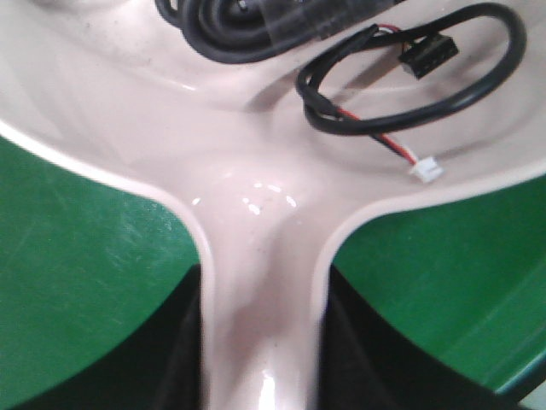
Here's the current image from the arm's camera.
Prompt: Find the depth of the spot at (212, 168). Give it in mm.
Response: About 153 millimetres

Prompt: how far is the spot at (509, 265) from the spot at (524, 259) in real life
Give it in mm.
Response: About 6 millimetres

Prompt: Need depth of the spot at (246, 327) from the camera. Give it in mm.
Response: About 83 millimetres

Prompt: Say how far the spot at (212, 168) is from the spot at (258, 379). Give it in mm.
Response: About 71 millimetres

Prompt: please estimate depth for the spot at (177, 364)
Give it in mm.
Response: About 71 millimetres

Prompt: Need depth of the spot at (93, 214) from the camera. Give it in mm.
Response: About 195 millimetres

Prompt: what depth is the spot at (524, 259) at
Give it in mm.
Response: About 174 millimetres

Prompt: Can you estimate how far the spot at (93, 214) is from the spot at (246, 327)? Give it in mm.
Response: About 134 millimetres

